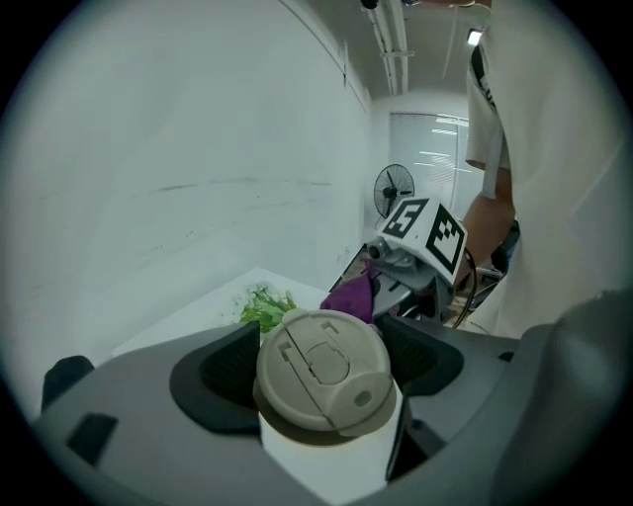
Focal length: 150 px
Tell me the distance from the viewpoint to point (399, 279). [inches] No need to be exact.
around 5 in
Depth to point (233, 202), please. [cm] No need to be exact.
around 44 cm
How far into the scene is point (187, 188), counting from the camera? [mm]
around 304 mm
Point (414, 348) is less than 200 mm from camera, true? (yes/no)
yes
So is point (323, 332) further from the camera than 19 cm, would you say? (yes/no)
no
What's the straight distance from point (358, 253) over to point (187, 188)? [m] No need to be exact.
around 2.23 m
